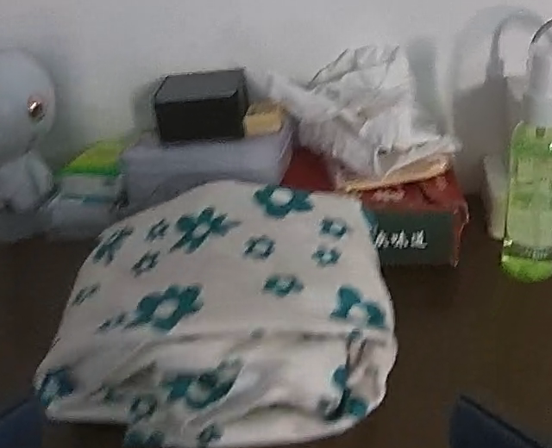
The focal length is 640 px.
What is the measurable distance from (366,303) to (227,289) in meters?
0.058

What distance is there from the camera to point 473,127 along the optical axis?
420 millimetres

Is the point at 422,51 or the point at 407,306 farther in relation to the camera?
the point at 422,51

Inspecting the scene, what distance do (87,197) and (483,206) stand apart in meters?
0.271

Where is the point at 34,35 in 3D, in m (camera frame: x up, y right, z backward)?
(0.147, -0.185, -0.455)

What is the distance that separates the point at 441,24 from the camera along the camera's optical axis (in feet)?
1.299

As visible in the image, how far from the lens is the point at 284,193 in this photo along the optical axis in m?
0.317

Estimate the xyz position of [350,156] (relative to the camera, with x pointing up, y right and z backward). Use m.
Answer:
(0.039, 0.043, -0.367)

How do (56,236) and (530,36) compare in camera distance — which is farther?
(56,236)

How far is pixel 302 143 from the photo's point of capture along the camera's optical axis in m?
0.431

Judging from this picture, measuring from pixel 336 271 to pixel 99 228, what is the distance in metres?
0.219

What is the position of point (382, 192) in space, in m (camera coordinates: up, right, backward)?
(0.019, 0.064, -0.381)

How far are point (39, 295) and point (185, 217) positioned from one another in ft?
0.422

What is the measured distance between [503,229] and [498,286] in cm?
5.1

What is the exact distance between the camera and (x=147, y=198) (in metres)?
0.408

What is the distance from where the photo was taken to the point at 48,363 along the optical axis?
0.264 metres

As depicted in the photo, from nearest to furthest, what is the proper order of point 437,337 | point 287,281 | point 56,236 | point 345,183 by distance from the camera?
point 287,281 → point 437,337 → point 345,183 → point 56,236

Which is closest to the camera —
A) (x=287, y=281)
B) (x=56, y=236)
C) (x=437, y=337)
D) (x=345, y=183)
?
(x=287, y=281)

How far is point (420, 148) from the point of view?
1.191 feet

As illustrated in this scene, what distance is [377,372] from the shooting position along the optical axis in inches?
10.24

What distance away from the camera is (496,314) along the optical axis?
314mm

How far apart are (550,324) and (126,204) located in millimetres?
276

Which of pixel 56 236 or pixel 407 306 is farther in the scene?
pixel 56 236
